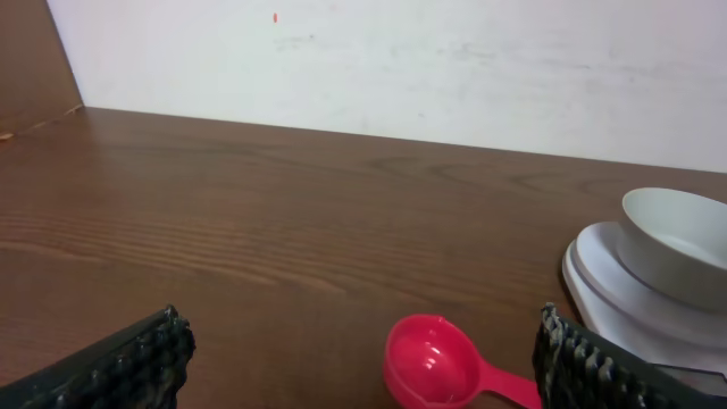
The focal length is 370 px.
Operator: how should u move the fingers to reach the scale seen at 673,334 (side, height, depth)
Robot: In gripper coordinates, the offset from the fingertips to the scale is 223 millimetres right, 128 millimetres down and 126 millimetres forward.
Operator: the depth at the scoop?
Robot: The estimated depth of the scoop from the camera is 251 millimetres.
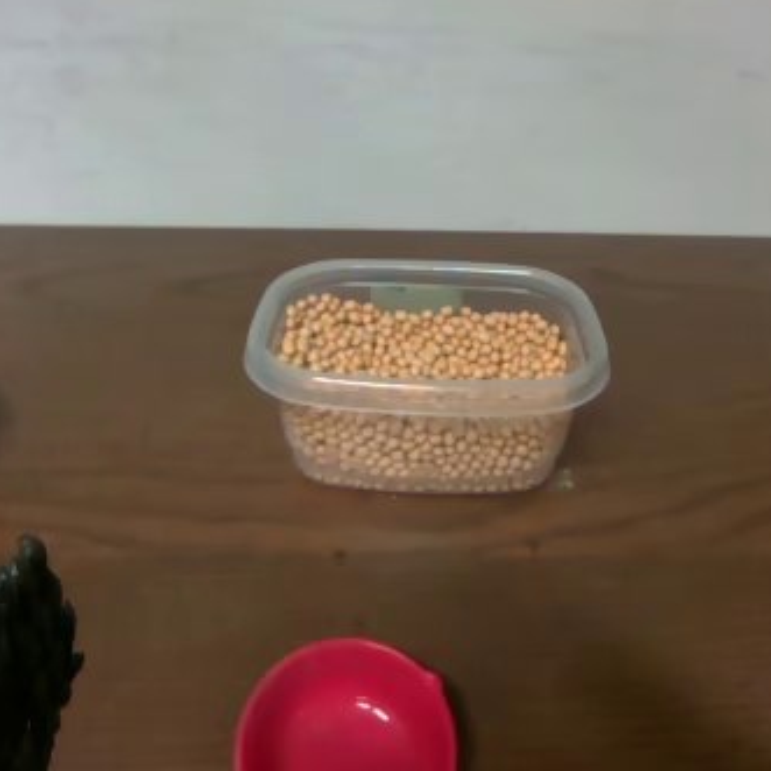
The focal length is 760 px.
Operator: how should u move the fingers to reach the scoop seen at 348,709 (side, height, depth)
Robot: In gripper coordinates, the offset from the fingertips to the scoop seen at 348,709 is 25 millimetres left, 132 millimetres down and 97 millimetres forward.
